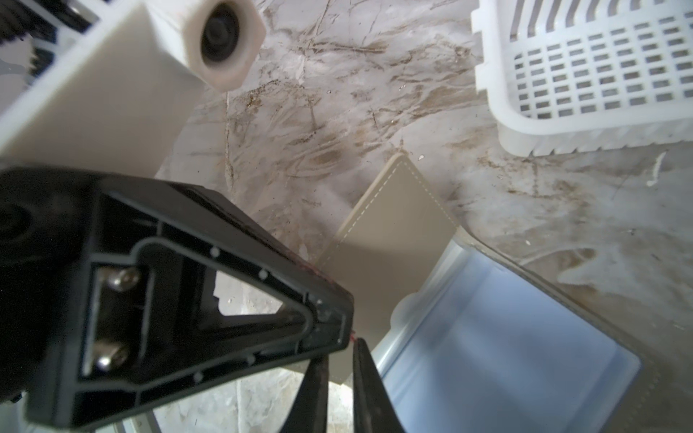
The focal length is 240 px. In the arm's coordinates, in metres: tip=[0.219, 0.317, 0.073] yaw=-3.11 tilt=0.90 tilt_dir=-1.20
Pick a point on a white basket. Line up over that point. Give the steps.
White basket: pixel (585, 69)
Where the gripper would land: (380, 341)
Gap right in the image ~ 0.129 m
Gap up in the image ~ 0.135 m
Image right, in the arm's axes = (cos(yaw), sin(yaw)) = (cos(-3.11), sin(-3.11)) = (-1.000, -0.032)
Image up, in the arm's axes = (-sin(yaw), cos(yaw)) = (0.032, -1.000)
Move = gap right * image right + gap up * image up = 0.129 * (-1.000, -0.032) + 0.135 * (0.032, -1.000) = (-0.125, -0.139) m
Target = tip + move = (0.219, 0.317) + (-0.125, -0.139) = (0.094, 0.178) m
Distance to move = sqrt((-0.125)**2 + (-0.139)**2) = 0.187 m
Lined up before the move (within 0.02 m)? 0.187 >= 0.02, so no
